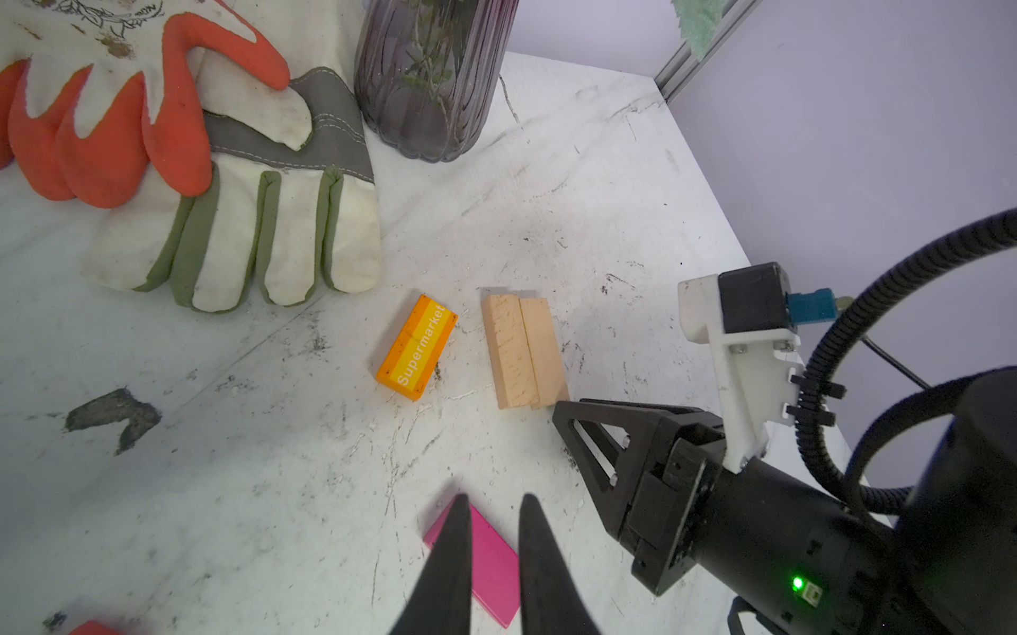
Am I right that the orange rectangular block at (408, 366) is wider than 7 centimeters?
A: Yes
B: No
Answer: B
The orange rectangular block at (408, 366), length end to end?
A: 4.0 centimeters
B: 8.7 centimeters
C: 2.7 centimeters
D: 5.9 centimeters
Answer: D
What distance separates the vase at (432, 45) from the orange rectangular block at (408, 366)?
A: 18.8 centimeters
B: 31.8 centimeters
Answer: A
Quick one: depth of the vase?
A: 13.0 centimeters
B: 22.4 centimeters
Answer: B
